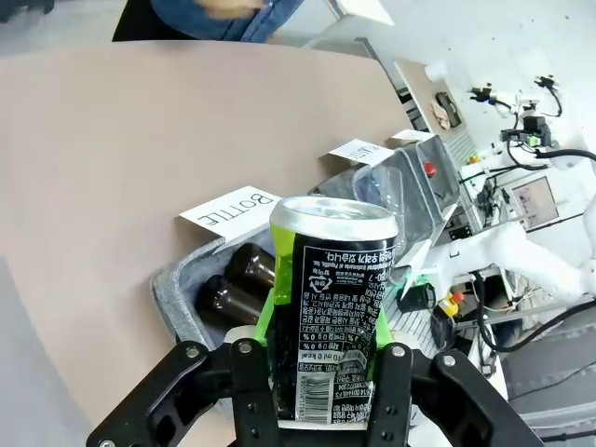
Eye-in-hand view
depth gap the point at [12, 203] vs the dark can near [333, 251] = 17.0 cm
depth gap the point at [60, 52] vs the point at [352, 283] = 23.5 cm
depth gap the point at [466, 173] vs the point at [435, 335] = 84.2 cm
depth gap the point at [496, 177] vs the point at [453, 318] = 139.1 cm
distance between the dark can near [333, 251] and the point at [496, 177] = 300.1 cm
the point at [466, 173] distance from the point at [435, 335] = 125.6 cm
